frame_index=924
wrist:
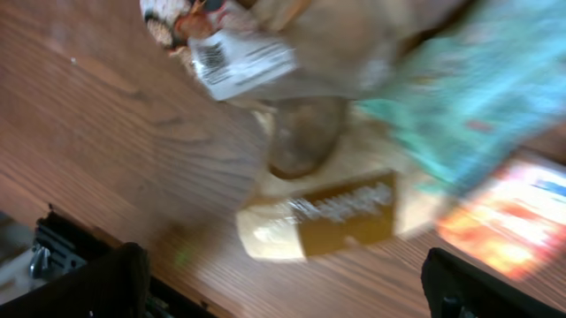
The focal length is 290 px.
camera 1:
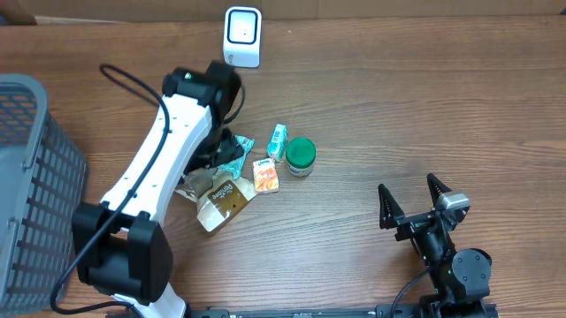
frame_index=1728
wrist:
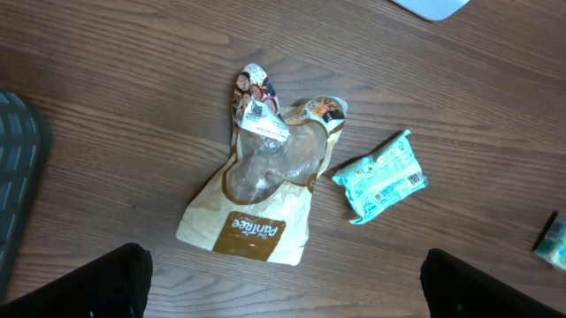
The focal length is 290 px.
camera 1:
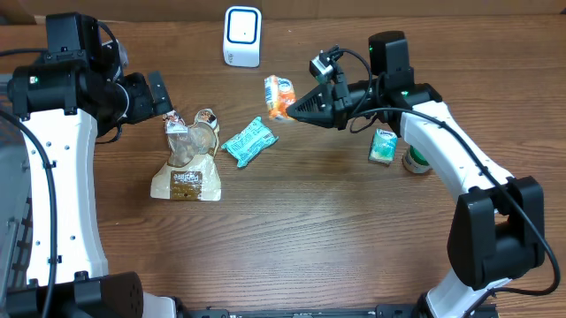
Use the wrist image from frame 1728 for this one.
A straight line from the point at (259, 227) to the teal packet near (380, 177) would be 15.8 centimeters long.
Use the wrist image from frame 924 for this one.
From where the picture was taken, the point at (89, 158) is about 28.9 centimeters away.
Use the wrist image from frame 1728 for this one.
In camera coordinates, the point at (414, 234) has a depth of 39.4 centimeters.
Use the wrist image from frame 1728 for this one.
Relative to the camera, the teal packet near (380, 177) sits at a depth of 35.0 centimeters.
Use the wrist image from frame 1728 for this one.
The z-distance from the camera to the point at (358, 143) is 37.0 centimeters.
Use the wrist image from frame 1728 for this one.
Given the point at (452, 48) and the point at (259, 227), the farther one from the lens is the point at (452, 48).
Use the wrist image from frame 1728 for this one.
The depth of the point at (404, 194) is 35.6 centimeters.
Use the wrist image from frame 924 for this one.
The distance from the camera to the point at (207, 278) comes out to 31.7 centimeters.
